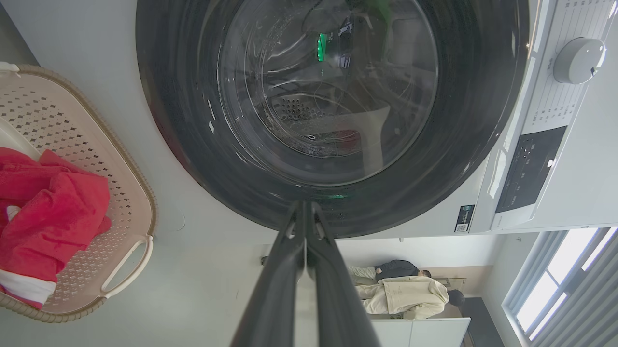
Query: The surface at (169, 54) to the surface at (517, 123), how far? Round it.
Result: About 48 centimetres, straight-line.
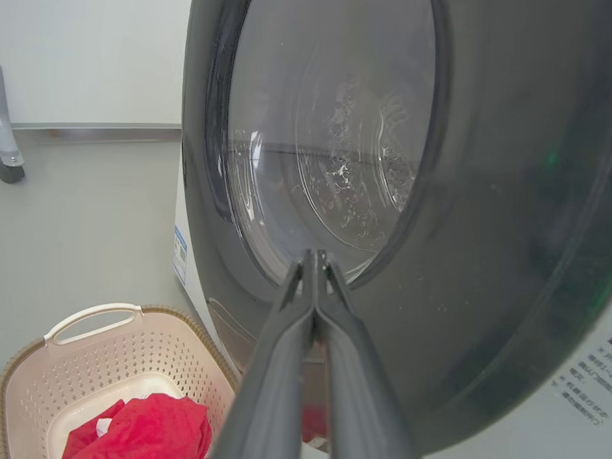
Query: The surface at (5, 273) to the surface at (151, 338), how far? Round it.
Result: About 34 centimetres, straight-line.
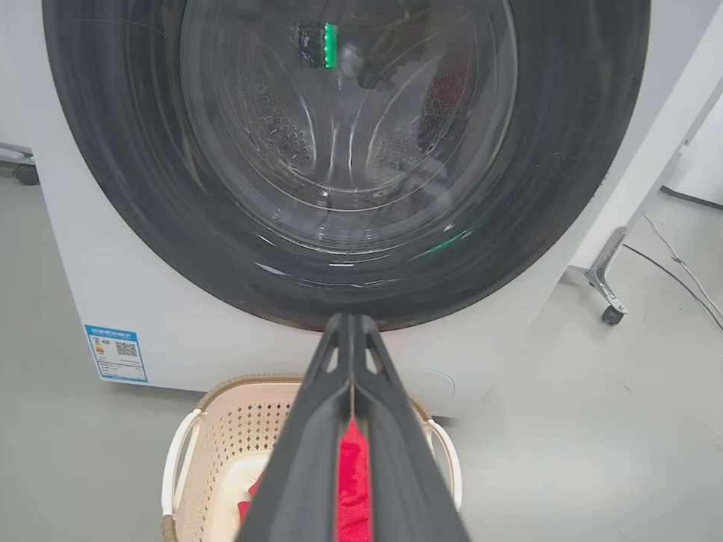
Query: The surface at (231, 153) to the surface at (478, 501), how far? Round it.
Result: About 56 centimetres, straight-line.
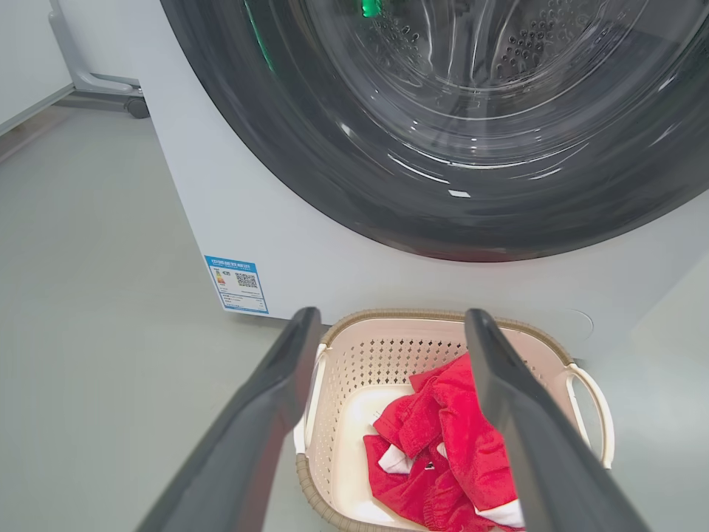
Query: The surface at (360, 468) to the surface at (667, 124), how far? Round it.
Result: About 44 centimetres, straight-line.
